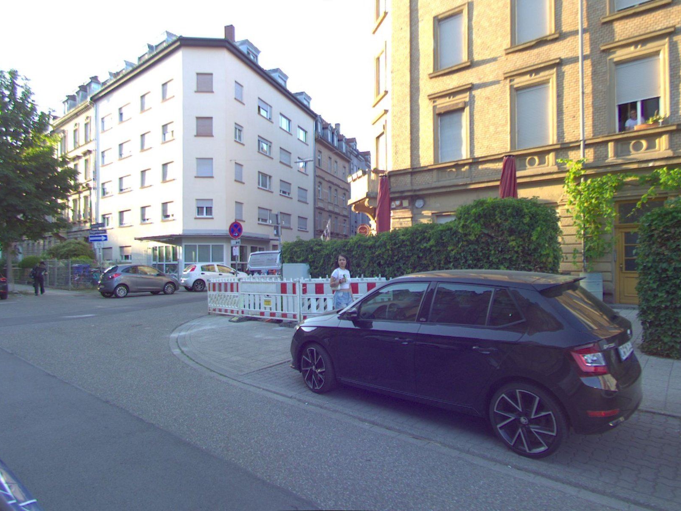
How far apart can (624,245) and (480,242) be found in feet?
24.7

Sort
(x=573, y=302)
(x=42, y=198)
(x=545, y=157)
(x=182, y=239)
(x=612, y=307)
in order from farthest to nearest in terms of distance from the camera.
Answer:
(x=182, y=239) → (x=42, y=198) → (x=545, y=157) → (x=612, y=307) → (x=573, y=302)

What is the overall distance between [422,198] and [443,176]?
46.9 inches

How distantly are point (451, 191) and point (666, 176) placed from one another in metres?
6.46

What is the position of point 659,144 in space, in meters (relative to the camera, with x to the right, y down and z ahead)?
(9.04, -3.05, 12.25)

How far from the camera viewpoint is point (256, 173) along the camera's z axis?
33181mm

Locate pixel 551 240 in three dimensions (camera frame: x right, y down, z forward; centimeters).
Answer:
(374, -26, 762)

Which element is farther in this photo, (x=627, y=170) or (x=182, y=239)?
(x=182, y=239)

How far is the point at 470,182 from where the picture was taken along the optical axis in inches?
610

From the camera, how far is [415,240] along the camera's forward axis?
926 cm

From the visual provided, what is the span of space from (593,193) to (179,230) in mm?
24712

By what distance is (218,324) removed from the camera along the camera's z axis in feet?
35.1

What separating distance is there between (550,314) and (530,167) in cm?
1236

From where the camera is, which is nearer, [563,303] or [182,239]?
[563,303]

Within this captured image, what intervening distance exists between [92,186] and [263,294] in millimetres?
35834

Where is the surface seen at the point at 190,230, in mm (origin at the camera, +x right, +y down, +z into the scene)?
(-10284, -1680, 28878)

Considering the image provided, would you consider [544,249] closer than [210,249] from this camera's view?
Yes

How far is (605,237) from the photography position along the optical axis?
1293cm

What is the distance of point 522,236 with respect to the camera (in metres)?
7.82

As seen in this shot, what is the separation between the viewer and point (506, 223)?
26.0 ft

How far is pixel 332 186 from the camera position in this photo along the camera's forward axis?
4956 cm

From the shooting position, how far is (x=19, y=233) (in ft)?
66.2

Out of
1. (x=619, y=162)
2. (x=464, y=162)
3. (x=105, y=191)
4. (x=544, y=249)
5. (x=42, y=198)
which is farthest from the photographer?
(x=105, y=191)
